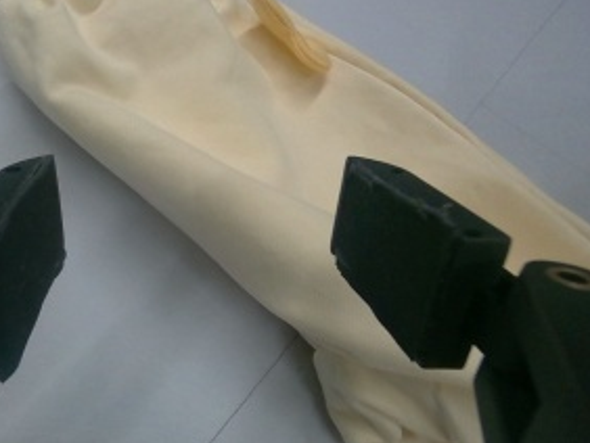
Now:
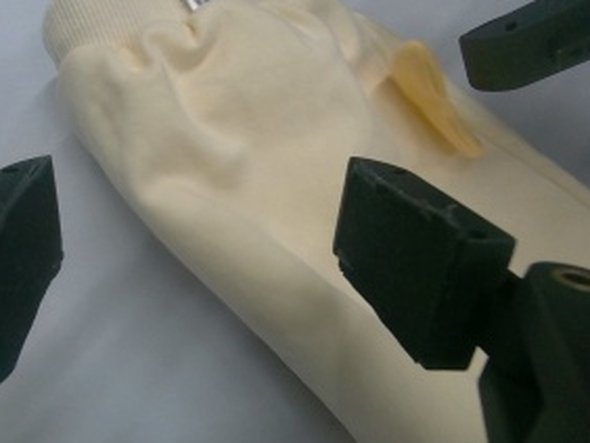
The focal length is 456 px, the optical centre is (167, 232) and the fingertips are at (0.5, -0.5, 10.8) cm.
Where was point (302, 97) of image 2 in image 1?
[176, 29]
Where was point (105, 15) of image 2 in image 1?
out of view
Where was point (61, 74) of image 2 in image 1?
out of view
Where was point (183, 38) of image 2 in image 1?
out of view
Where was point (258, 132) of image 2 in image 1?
[144, 56]
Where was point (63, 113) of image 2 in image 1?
out of view
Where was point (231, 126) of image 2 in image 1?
[122, 52]
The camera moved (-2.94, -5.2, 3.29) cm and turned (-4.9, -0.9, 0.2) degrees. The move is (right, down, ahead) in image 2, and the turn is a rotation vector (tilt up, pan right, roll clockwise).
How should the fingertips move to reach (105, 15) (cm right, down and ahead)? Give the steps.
Match in image 1: out of view, so can't triangulate
Depth ≈ 14.2 cm
Right of the camera = (x - centre x) × depth / focal length = (105 - 167) × 14.2 / 456 = -1.9 cm
Down from the camera = (y - centre y) × depth / focal length = (15 - 232) × 14.2 / 456 = -6.8 cm
From the fingertips = (right, down, depth) - fingertips = (-1.9, -6.8, 14.2) - (0.5, -0.5, 10.8) = (-2.4, -6.3, 3.4) cm
Between the fingers? no
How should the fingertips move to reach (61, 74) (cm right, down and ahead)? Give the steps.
Match in image 1: out of view, so can't triangulate
Depth ≈ 14.0 cm
Right of the camera = (x - centre x) × depth / focal length = (61 - 167) × 14.0 / 456 = -3.3 cm
Down from the camera = (y - centre y) × depth / focal length = (74 - 232) × 14.0 / 456 = -4.9 cm
From the fingertips = (right, down, depth) - fingertips = (-3.3, -4.9, 14.0) - (0.5, -0.5, 10.8) = (-3.8, -4.4, 3.2) cm
Between the fingers? no
